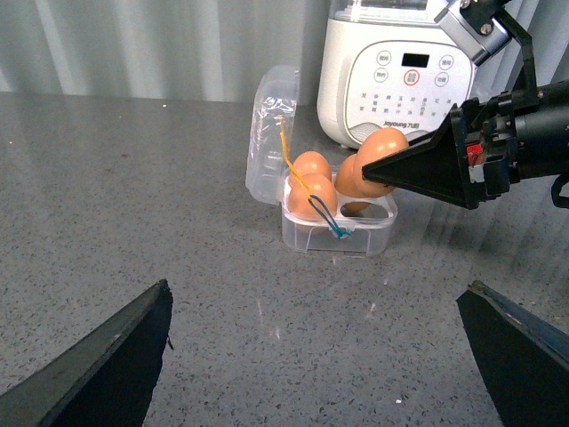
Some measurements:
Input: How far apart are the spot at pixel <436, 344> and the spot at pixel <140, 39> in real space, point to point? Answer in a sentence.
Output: It's about 70.7 centimeters.
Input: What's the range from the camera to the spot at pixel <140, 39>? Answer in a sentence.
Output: That's 66.2 centimeters.
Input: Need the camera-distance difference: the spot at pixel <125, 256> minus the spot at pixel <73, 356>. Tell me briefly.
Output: Around 22.6 centimeters deeper.
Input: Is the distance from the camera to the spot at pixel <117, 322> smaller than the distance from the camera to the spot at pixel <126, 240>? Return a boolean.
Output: true
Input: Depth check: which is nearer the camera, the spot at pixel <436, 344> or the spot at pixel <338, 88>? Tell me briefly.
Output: The spot at pixel <436, 344>, it seems.
